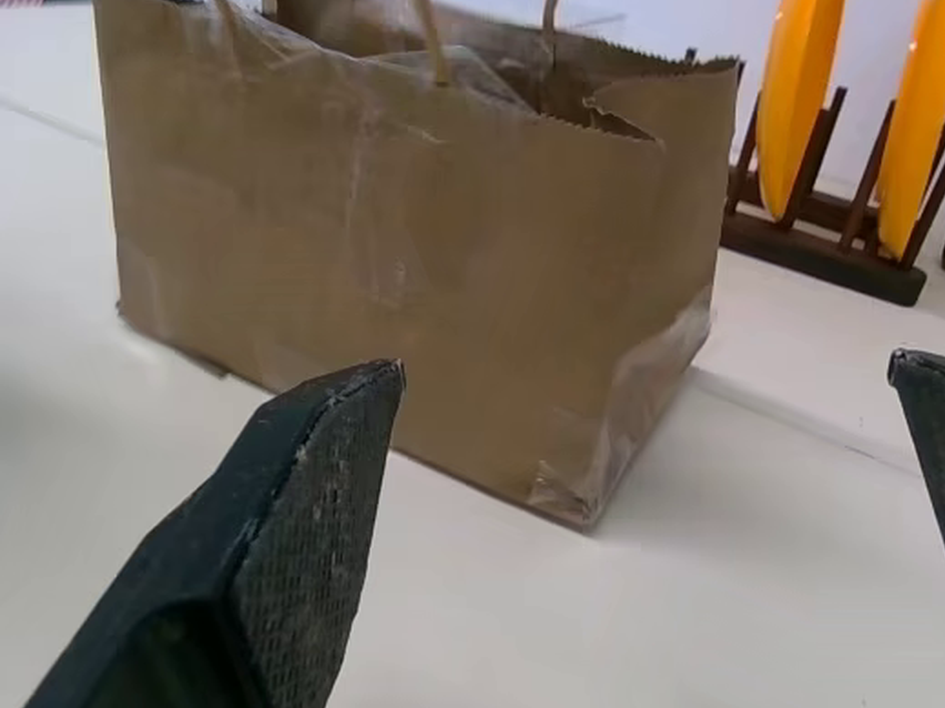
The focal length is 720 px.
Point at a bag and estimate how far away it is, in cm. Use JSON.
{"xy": [330, 206], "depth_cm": 21.0}
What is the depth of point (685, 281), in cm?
22.8
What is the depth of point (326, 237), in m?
0.215
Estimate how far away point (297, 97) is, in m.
0.201
